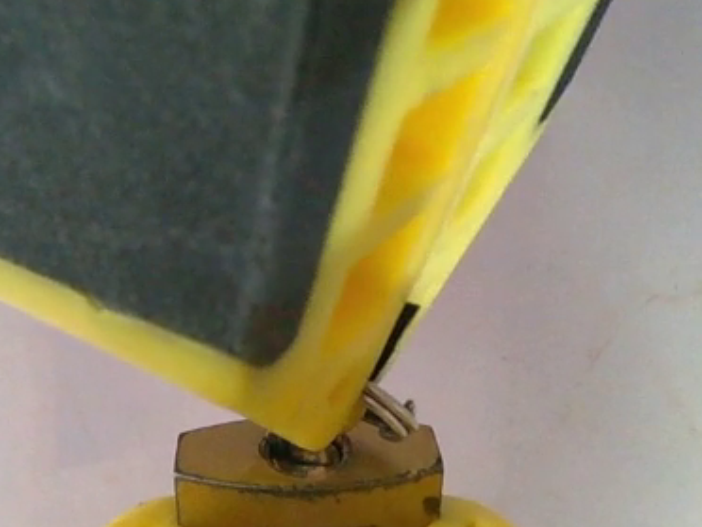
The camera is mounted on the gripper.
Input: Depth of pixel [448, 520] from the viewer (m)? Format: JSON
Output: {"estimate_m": 0.086}
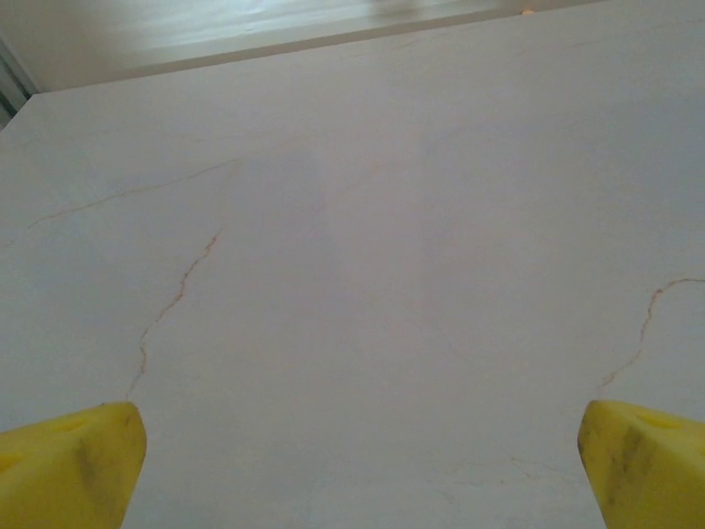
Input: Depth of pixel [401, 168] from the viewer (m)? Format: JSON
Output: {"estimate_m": 0.252}
